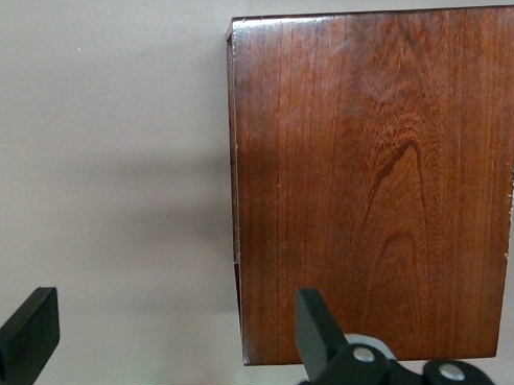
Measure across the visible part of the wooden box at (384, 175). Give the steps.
Real size ≈ 32.5 cm
Endpoints: (379, 12), (390, 346)
Apparent size = √((390 − 379)² + (346 − 12)²) = 334 px
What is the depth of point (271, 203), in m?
0.377
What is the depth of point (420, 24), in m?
0.343
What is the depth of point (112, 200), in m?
0.604
